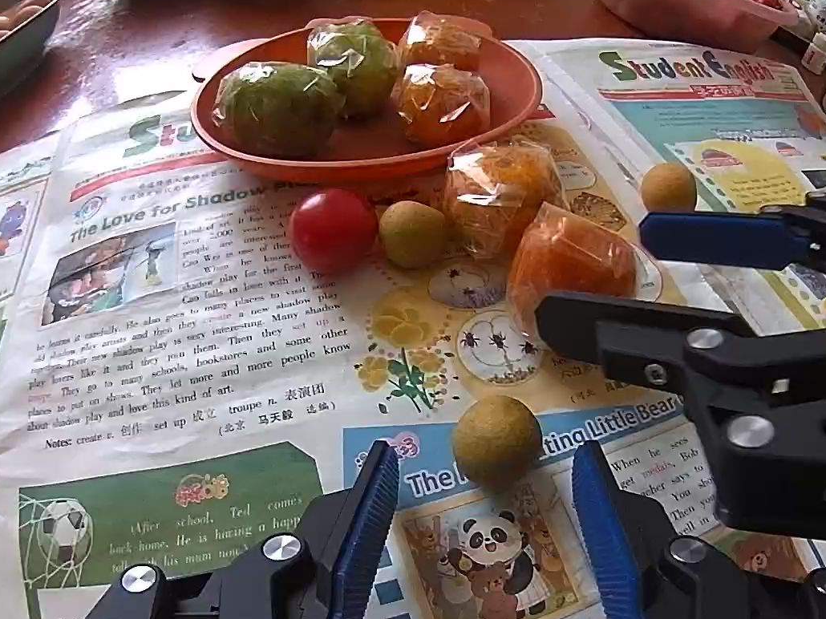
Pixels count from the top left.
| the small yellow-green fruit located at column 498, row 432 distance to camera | 12.0 centimetres |
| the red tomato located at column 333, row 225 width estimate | 2.8 centimetres |
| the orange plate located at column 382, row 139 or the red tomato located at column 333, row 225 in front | the red tomato |
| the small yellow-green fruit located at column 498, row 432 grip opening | 2.3 centimetres |
